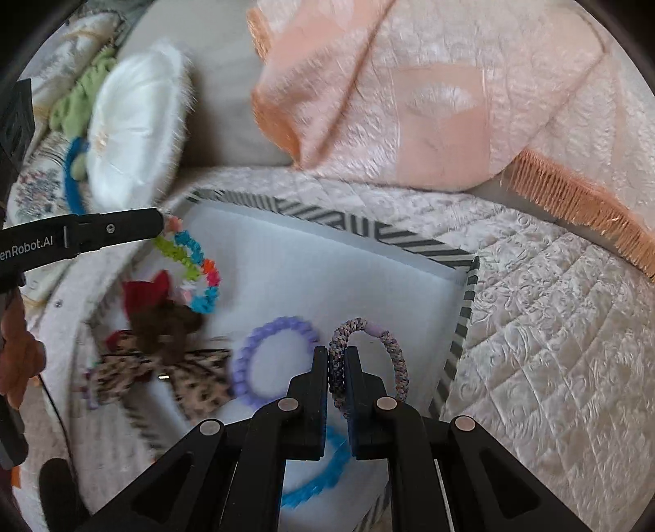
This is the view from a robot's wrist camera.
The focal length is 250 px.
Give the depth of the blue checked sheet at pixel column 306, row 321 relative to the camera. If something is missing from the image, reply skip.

skip

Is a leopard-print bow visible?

yes

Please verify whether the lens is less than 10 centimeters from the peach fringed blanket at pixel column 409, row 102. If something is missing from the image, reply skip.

no

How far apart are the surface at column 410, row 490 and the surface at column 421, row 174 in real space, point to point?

27.6 centimeters

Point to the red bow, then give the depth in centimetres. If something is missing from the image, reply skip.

column 147, row 286, 20.5 centimeters

